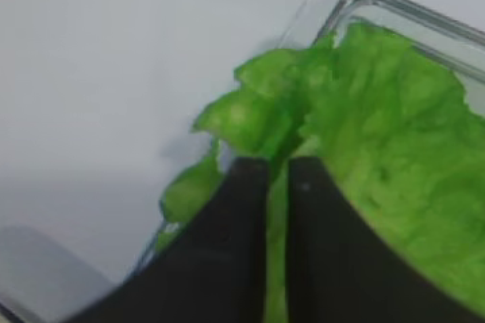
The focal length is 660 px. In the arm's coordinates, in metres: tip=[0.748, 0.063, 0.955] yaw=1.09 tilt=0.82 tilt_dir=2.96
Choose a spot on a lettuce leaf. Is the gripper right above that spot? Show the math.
Lettuce leaf: pixel (437, 160)
Spot straight below the gripper: (368, 267)
Offset right in the picture ~ 0.026 m
Offset up in the picture ~ 0.024 m
Picture right, in the arm's axes = (cos(yaw), sin(yaw)) = (cos(1.09), sin(1.09)) = (0.462, 0.887)
Picture up, in the arm's axes = (-sin(yaw), cos(yaw)) = (-0.887, 0.462)
Move = offset right * picture right + offset up * picture up = 0.026 * (0.462, 0.887) + 0.024 * (-0.887, 0.462) = (-0.009, 0.034) m
Goal = tip + move = (0.748, 0.063) + (-0.009, 0.034) = (0.739, 0.097) m
Distance to move = sqrt((-0.009)**2 + 0.034**2) = 0.035 m
Lined up (within 0.02 m)? 0.035 >= 0.02, so no
